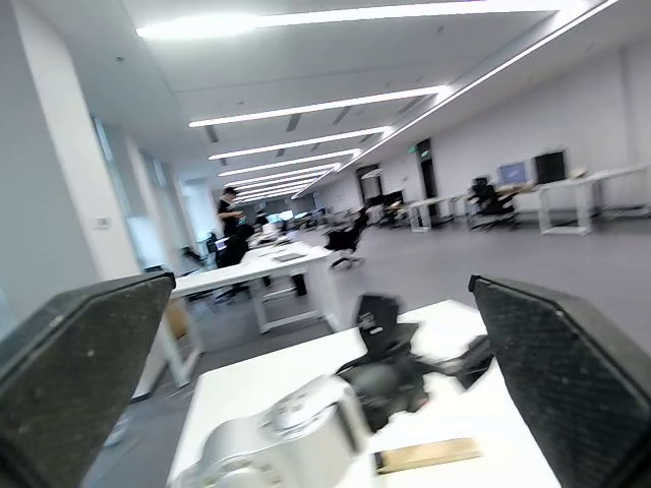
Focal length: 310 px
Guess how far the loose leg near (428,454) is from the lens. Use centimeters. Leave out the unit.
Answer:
41.0
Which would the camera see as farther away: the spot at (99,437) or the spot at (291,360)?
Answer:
spot at (291,360)
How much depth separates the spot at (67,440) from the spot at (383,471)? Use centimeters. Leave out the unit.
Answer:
34.0
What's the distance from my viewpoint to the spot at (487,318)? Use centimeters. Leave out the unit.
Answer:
9.4
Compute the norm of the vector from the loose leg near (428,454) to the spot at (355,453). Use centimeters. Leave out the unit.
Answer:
23.1
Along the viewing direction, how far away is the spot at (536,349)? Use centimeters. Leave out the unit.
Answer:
7.4
